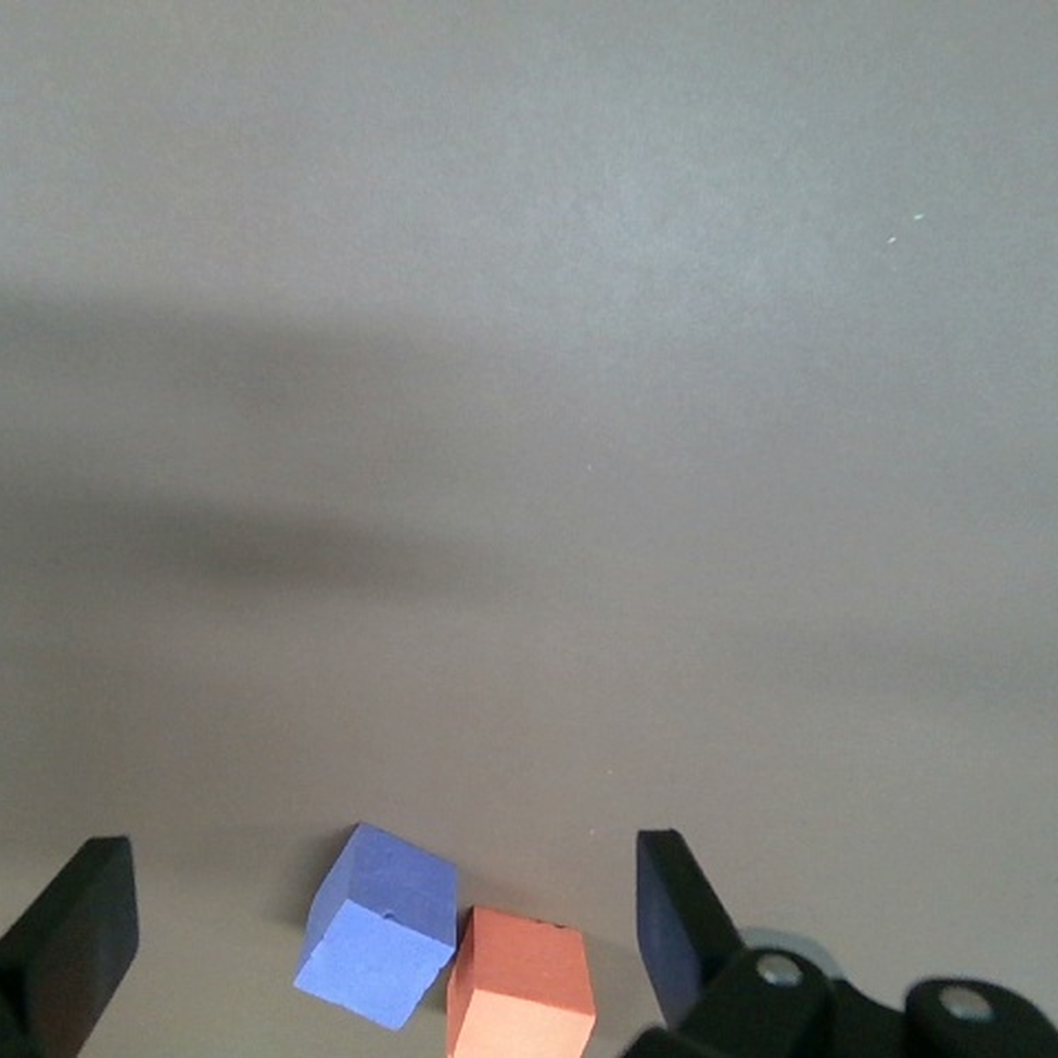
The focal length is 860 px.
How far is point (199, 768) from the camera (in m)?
0.437
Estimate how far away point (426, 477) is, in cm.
39.2
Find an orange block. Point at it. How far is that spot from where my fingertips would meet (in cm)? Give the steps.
Where the fingertips would meet: pixel (387, 843), depth ≈ 16.4 cm
Orange block: pixel (519, 986), depth ≈ 41.8 cm
Ahead = object depth - fingertip depth = 41.8 - 16.4 = 25.4 cm
Right of the fingertips ≈ 4.8 cm
Down from the fingertips ≈ 16.4 cm
Total distance = √(ahead² + right² + down²) = √(25.4² + 4.8² + 16.4²) = 30.6 cm
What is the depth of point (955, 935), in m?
0.463
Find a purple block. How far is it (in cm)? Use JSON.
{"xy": [382, 924], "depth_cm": 39.7}
